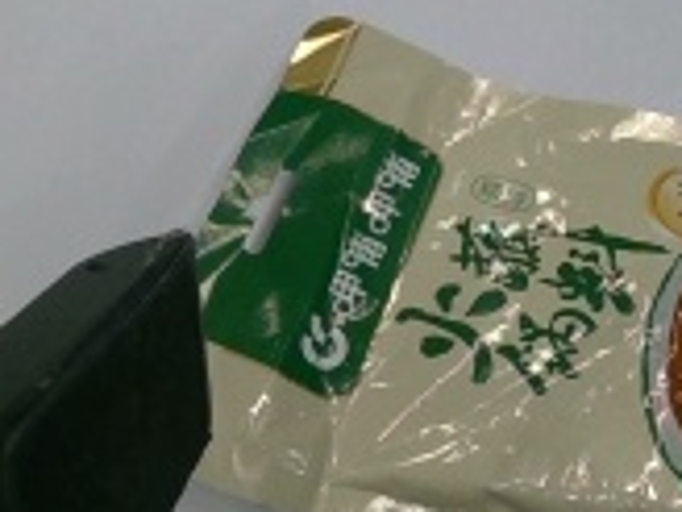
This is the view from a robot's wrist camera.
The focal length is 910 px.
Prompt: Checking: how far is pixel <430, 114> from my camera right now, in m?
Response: 0.247

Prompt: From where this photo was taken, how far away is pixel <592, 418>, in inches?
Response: 7.6

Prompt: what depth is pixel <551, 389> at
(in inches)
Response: 7.9

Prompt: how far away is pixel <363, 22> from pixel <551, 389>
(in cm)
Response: 11.5

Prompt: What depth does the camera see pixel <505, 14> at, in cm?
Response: 26.2

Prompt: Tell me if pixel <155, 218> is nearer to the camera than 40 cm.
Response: Yes.

